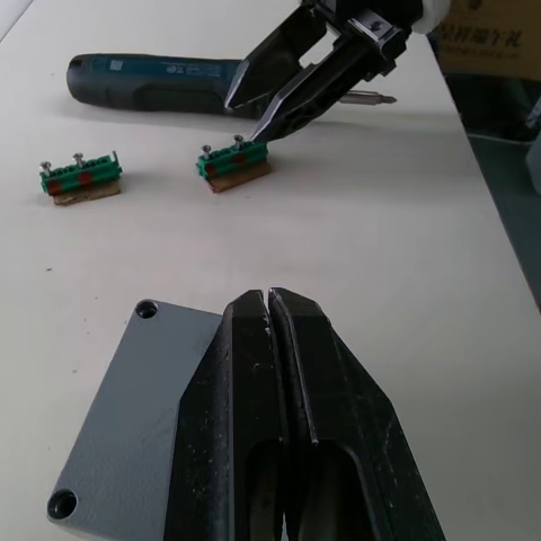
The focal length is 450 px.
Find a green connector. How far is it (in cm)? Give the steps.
Location: (104, 169)
Edges: (41, 181), (118, 162)
Apparent size = sqrt((118 - 41)^2 + (181 - 162)^2) = 79 px
Real size ≈ 4.7 cm
Depth = focal length * real size / apparent size = 450 * 4.7 / 79 = 26.8 cm
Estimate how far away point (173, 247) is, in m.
0.251
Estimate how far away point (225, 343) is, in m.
0.073
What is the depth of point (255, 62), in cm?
25.9
